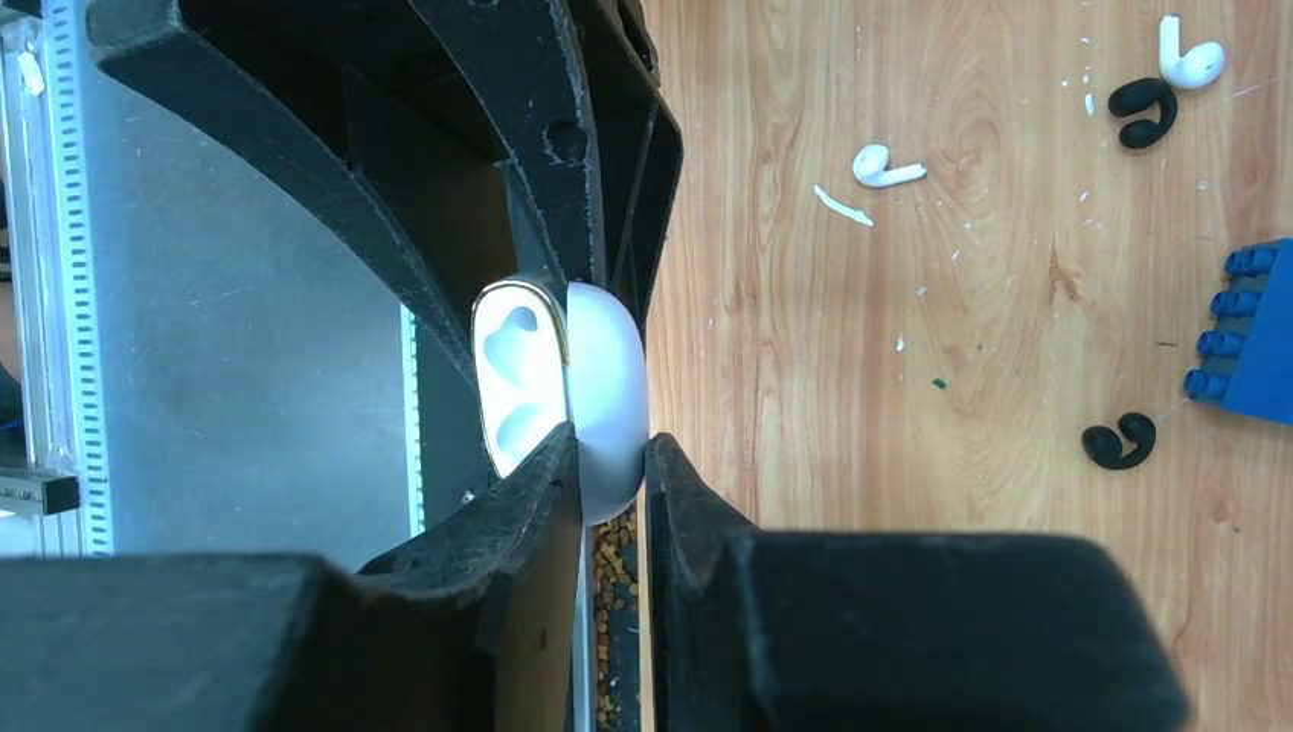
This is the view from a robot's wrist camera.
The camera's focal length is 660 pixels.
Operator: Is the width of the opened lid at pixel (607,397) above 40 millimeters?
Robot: no
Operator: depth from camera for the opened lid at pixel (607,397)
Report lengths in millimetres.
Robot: The camera is separated from the opened lid at pixel (607,397) by 145 millimeters.
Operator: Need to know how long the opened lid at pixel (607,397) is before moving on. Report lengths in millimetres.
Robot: Measured end to end, the opened lid at pixel (607,397) is approximately 53 millimeters.
